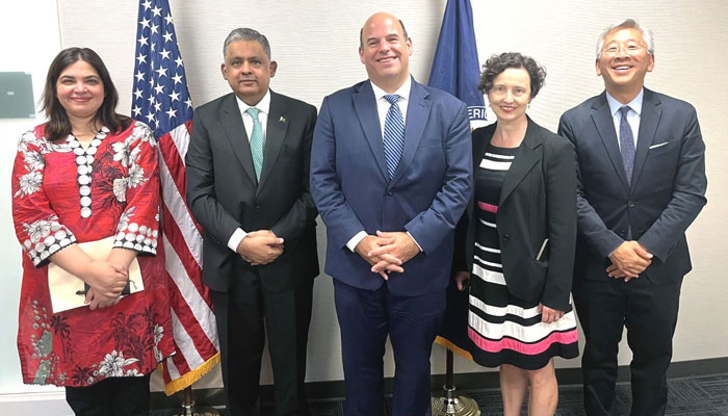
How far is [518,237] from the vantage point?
2102 mm

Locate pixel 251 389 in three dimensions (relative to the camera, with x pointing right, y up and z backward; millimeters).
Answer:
(-542, -872, -2611)

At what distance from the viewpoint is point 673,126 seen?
2312 mm

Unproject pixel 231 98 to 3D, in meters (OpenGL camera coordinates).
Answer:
(-0.60, 0.50, -2.46)

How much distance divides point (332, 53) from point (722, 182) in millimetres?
2360

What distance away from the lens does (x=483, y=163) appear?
222cm

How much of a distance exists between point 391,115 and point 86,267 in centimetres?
137

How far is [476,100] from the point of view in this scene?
2719 millimetres

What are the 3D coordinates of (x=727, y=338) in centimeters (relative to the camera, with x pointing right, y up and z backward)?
(222, -80, -331)

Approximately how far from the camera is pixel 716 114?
3.10 m

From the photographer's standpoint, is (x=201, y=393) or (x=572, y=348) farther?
(x=201, y=393)

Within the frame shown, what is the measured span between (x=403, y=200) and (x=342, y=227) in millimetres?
259

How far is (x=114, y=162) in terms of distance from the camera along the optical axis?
2254 mm

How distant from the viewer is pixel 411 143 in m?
2.12

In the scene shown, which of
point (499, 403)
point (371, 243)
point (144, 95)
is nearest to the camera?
point (371, 243)

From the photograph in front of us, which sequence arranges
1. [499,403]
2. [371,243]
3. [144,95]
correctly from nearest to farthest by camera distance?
[371,243]
[144,95]
[499,403]

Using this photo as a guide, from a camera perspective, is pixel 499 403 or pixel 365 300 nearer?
pixel 365 300

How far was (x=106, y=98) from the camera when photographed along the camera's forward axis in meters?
2.33

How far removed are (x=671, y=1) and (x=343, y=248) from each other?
2.33 m

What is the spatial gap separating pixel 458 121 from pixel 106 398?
1968 millimetres

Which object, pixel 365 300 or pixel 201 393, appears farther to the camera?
pixel 201 393

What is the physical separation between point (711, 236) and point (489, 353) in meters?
1.87

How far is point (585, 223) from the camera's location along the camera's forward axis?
2334 millimetres
